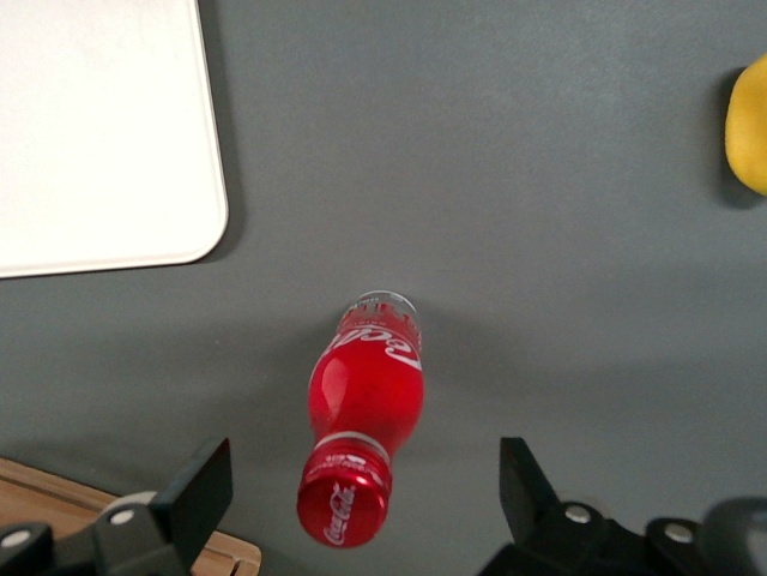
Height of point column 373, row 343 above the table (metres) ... 0.104
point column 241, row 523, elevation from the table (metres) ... 0.000
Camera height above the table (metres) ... 0.300
